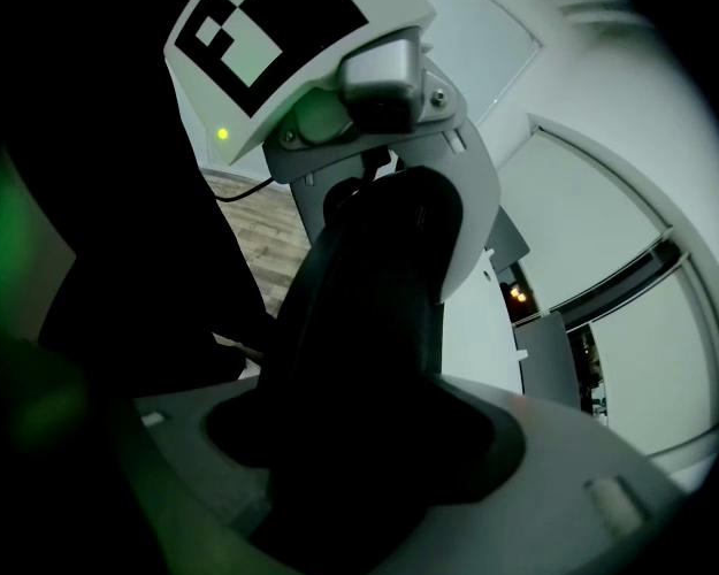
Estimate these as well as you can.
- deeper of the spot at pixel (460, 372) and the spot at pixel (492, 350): The spot at pixel (492, 350)
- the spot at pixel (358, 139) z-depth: 6.6 cm
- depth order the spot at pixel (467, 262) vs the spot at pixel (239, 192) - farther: The spot at pixel (239, 192)
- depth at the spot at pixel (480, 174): 6.2 cm
